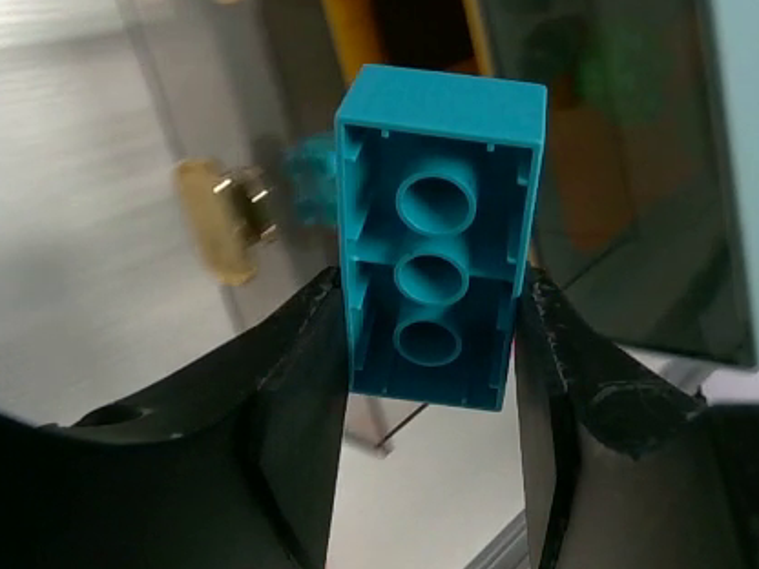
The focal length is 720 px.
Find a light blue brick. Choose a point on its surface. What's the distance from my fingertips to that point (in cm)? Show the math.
Where the fingertips would meet: at (432, 282), depth ≈ 14.9 cm
Light blue brick: at (436, 236), depth ≈ 11.9 cm
Forward = object depth − fingertip depth = 11.9 − 14.9 = -3.0 cm
Right of the fingertips ≈ 0.2 cm
Down from the fingertips ≈ -1.1 cm
Total distance = √(forward² + right² + down²) = √((-3.0)² + 0.2² + (-1.1)²) = 3.2 cm
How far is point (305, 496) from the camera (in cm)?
9.9
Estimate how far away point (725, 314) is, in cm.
21.7
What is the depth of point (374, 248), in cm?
12.4
